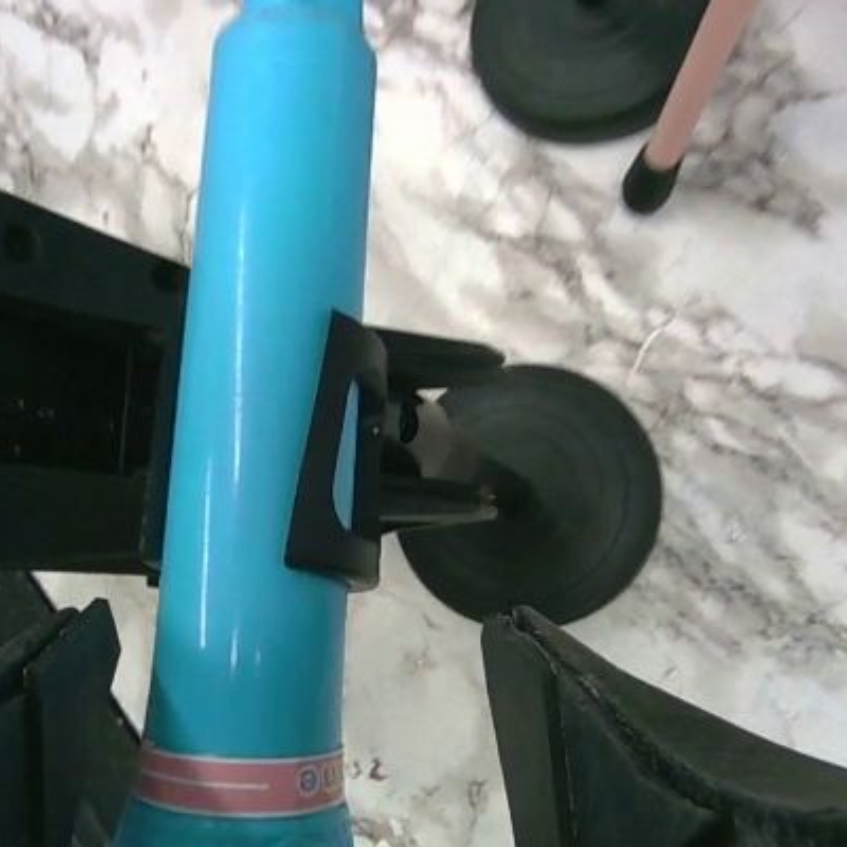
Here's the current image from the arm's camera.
- The black round-based mic holder @ (x=538, y=517) is the target. Which way does the pink tripod leg @ (x=689, y=87) have to move in the image to reach it, right or left?
- Left.
- To be horizontally centred in the wrist-camera photo, does the blue microphone @ (x=267, y=384) need to move right or left?
- Right.
- In terms of distance from the camera, is the black round-based mic holder @ (x=538, y=517) closer or farther than the blue microphone @ (x=267, y=384)?
- Farther.
